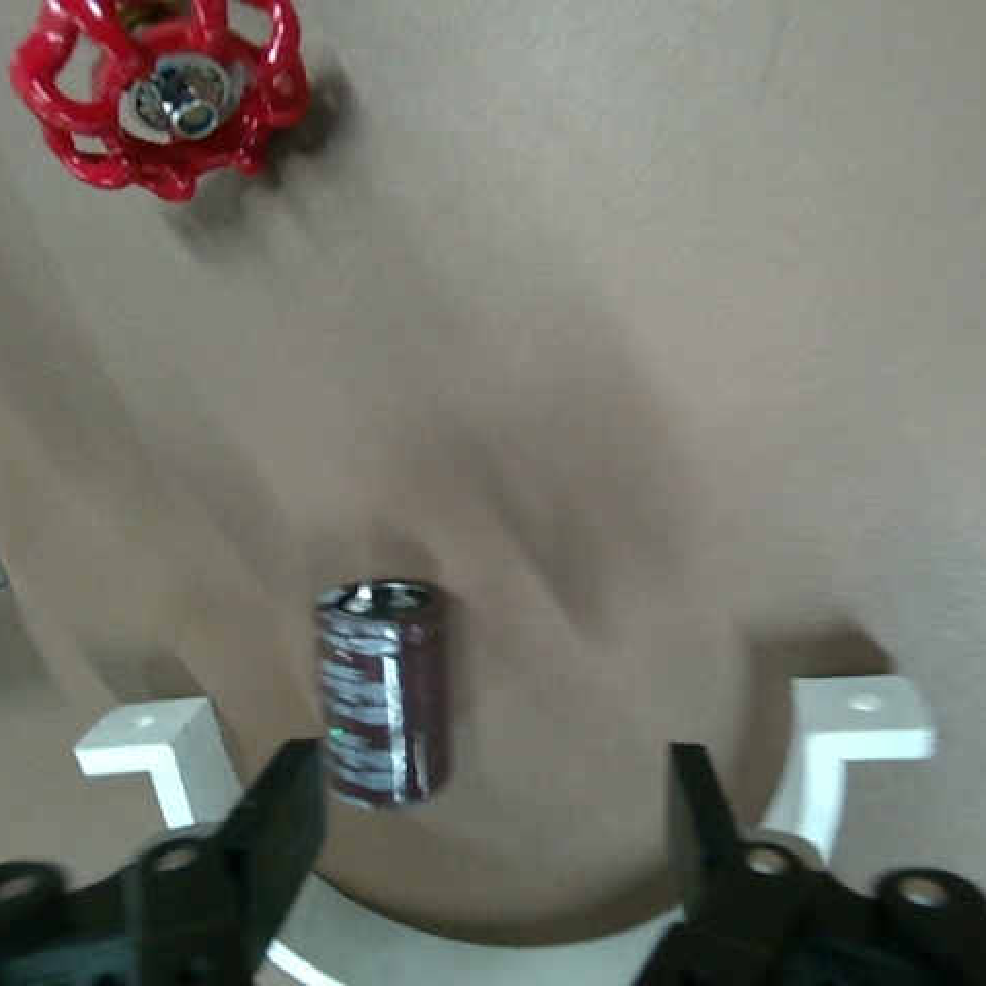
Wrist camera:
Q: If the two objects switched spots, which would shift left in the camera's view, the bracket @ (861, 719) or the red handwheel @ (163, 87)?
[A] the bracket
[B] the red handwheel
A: [A]
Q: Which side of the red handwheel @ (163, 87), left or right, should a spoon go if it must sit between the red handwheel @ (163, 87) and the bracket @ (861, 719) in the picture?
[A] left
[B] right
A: [B]
